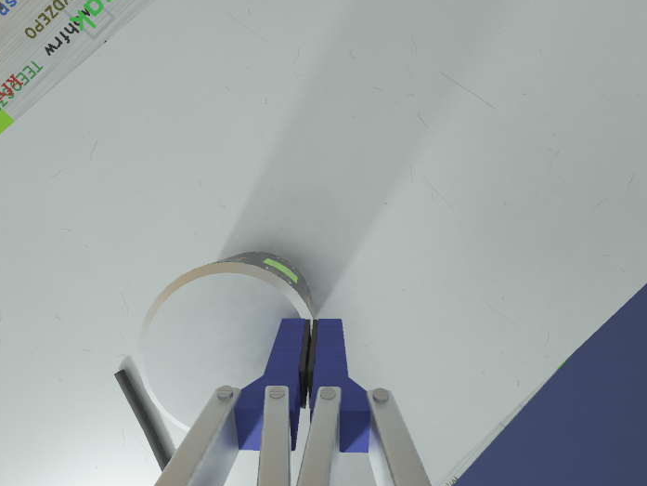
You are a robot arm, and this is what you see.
Which of point 571,128 and the can located at 216,330 is at the greater distance from the camera? -> point 571,128
Quick one: depth of point 614,243 (cm)? -> 29.3
Where along the depth axis is point 370,180, counting from the camera (cm)? -> 28.3
